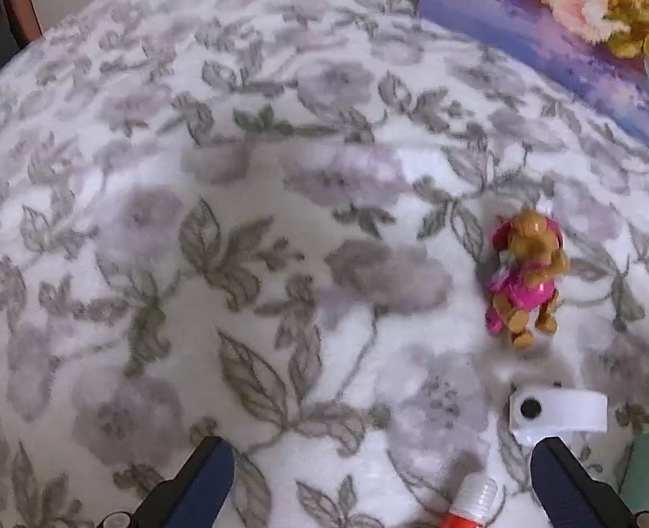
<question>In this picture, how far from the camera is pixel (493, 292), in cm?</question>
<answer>21.4</answer>
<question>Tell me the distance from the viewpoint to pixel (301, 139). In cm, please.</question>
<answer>26.7</answer>
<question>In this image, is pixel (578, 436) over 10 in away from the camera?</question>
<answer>No</answer>
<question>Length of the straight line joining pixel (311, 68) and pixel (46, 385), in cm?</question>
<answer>30.5</answer>
